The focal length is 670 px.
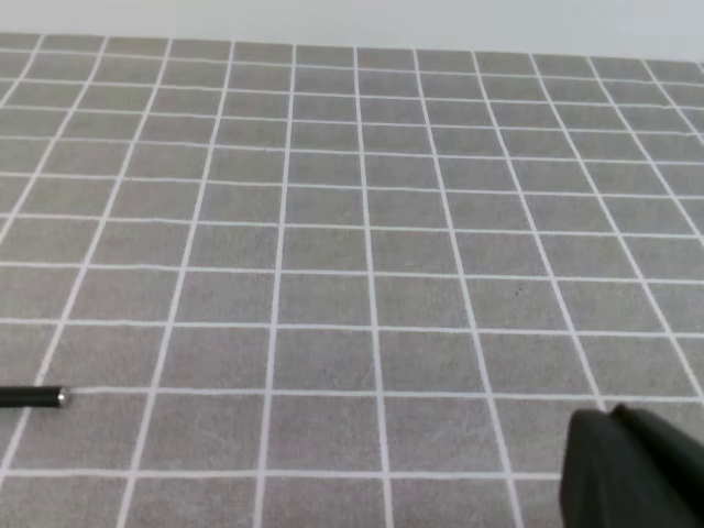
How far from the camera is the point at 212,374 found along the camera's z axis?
28.9cm

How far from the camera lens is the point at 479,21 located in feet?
1.854

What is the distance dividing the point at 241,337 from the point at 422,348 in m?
0.084

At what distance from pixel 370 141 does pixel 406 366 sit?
202 mm

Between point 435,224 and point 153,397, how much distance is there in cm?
19.1

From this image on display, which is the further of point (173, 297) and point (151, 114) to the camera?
point (151, 114)

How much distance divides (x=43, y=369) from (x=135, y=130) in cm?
20.0

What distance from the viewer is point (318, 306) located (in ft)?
1.071

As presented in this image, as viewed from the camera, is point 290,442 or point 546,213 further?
point 546,213

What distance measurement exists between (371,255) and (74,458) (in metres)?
0.178

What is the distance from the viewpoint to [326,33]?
557 millimetres

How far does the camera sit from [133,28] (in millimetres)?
536

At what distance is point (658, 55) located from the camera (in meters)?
0.600

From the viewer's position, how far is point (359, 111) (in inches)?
19.07

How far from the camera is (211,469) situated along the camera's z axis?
255 millimetres

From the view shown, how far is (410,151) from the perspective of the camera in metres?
0.451

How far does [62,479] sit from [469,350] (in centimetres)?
18.1

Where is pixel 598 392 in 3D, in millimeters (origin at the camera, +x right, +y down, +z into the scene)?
(117, 49, 305)

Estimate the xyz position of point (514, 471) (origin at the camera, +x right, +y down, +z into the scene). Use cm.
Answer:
(6.9, 7.5, 26.8)

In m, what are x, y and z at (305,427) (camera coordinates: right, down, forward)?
(-0.014, 0.058, 0.272)
